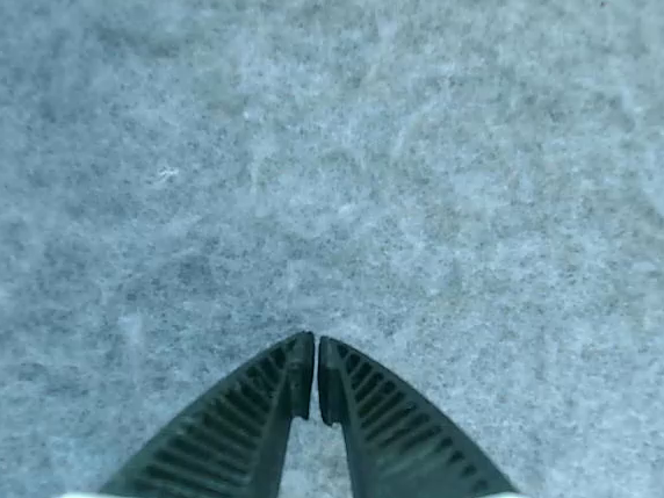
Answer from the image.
- Could you estimate how far pixel (434,165) is from the camera in mm? Roughly is fine.
- Estimated at 141mm.
- Estimate the distance that separates pixel (4,29) and pixel (597,197). Use mm. Roughly is fine.
- 166mm or so.
- Between pixel (237,8) and pixel (434,165), what's the distance in mm? Roughly is fine.
- Best guess: 69mm.
- What is the depth value of pixel (597,197) in mm? Roughly is fine.
- 139mm from the camera.
- From this vantage point, how far off is pixel (403,189) in mm? Roughly is fine.
- About 140mm from the camera.
- Pixel (545,401) is how far from the camera in mm? Roughly is fine.
- I'd estimate 134mm.
- If I'm looking through this camera, how far away is pixel (4,29) in mm? Roughly is fine.
- Depth: 144mm.
- What's the camera depth reading for pixel (237,8) in mm? Roughly is fine.
- The depth is 145mm.
